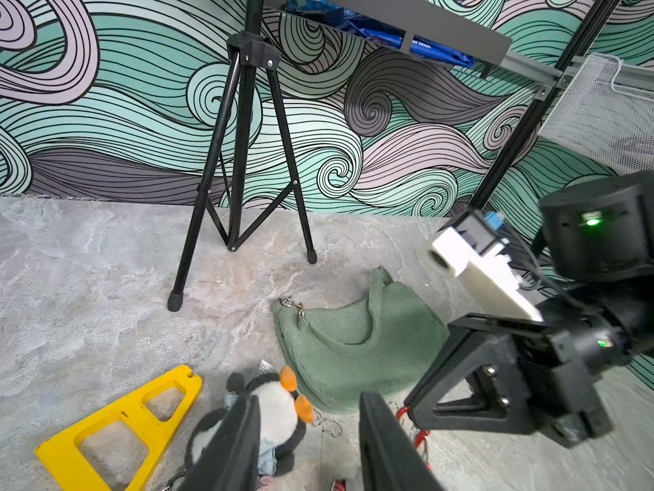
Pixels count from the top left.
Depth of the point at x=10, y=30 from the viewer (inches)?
14.0 inches.
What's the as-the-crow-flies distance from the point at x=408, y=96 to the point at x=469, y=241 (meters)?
0.525 meters.
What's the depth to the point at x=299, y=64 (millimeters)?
516 millimeters.
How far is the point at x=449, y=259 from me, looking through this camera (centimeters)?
20.3 centimeters.
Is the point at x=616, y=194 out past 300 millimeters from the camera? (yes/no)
No.
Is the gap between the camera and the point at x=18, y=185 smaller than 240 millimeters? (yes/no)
No.
